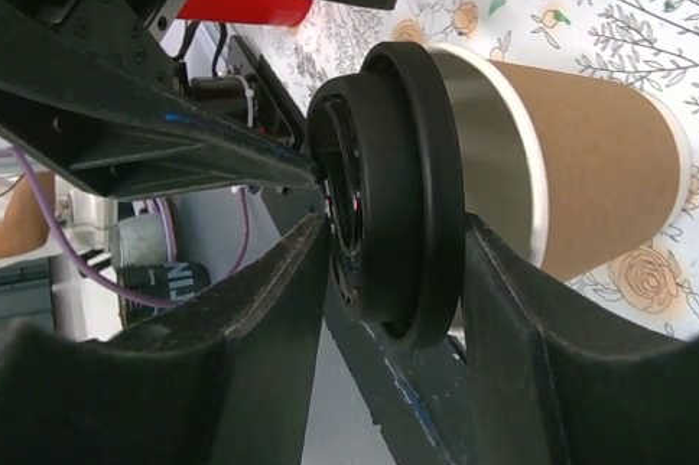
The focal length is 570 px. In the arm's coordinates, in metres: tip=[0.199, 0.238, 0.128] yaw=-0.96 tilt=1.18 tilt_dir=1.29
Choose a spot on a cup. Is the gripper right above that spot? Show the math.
Cup: pixel (578, 163)
Spot straight below the gripper: (392, 225)
Gap right in the image ≈ 0.023 m
Gap up in the image ≈ 0.016 m
Image right, in the arm's axes = (cos(yaw), sin(yaw)) = (cos(-0.96), sin(-0.96)) = (0.574, -0.819)
Image up, in the arm's axes = (-sin(yaw), cos(yaw)) = (0.819, 0.574)
Move = gap right · image right + gap up · image up = 0.023 · (0.574, -0.819) + 0.016 · (0.819, 0.574) = (0.026, -0.010) m
Target = tip + move = (0.199, 0.238) + (0.026, -0.010) = (0.225, 0.228) m
Distance to move = √(0.026² + (-0.010)²) = 0.028 m
Lined up (within 0.02 m)? 0.028 ≥ 0.02, so no
